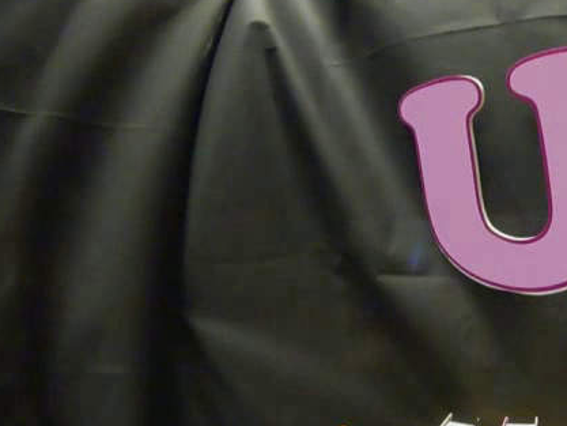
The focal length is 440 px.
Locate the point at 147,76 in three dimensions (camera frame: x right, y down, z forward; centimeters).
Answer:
(-23.9, -23.7, 65.3)

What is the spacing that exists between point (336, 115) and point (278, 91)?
11.8 centimetres

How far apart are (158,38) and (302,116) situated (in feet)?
1.007

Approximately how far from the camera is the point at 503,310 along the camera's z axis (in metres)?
0.475

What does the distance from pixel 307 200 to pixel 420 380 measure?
0.358 metres

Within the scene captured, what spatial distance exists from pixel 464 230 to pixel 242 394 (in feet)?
1.406

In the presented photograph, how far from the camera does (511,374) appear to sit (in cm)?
47.9

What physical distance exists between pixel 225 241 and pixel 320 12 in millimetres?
467

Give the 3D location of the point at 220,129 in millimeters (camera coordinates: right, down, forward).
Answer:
(-105, -143, 675)

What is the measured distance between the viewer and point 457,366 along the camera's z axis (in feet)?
1.775

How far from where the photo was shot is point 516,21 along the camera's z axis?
0.460 metres

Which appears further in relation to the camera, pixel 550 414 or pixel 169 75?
pixel 169 75

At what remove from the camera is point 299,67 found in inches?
27.38

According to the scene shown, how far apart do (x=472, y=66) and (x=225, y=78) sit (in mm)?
396

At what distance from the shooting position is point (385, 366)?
0.616m

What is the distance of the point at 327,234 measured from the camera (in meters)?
0.663

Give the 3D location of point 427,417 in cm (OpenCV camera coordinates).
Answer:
(20.2, 36.9, 59.6)

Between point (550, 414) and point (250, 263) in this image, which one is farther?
point (250, 263)

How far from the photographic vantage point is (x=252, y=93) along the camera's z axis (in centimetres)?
69.6

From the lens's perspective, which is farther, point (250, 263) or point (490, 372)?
point (250, 263)

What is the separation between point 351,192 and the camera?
63.2cm
